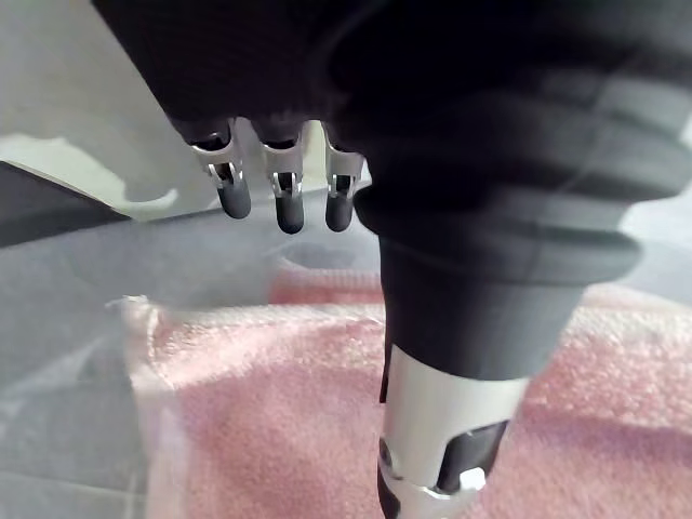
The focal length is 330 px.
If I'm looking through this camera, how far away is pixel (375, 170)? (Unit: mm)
65 millimeters
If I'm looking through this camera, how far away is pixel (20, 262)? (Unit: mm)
221 millimeters
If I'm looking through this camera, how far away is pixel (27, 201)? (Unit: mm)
197 millimeters
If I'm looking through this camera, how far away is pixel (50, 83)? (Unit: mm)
115 millimeters
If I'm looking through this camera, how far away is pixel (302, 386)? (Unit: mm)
170 millimeters
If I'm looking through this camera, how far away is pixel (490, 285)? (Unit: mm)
58 millimeters
